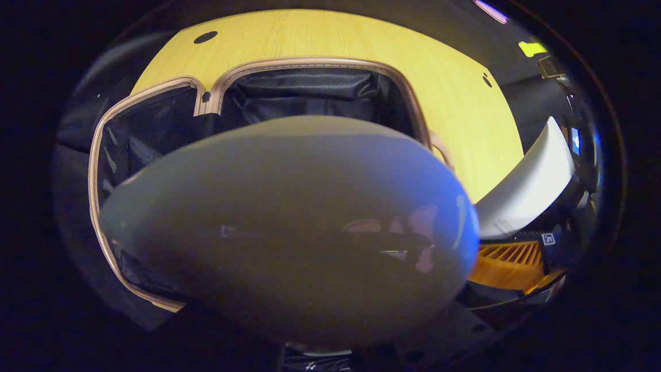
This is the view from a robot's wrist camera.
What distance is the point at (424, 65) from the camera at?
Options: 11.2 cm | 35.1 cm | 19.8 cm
35.1 cm
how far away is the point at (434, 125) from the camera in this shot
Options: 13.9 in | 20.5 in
13.9 in
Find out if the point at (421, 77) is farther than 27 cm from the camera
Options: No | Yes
Yes
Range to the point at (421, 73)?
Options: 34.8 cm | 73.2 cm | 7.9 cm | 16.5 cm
34.8 cm
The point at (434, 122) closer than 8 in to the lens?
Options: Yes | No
No
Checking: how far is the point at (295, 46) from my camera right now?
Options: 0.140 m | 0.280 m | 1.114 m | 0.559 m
0.280 m
